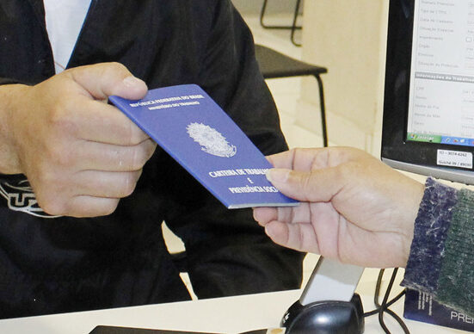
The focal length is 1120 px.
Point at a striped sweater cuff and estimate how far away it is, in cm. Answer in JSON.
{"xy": [430, 237], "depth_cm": 83.2}
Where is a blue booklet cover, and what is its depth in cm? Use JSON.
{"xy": [206, 145], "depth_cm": 82.9}
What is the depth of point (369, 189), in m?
0.878
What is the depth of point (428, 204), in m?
0.838
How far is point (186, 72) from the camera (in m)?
1.097
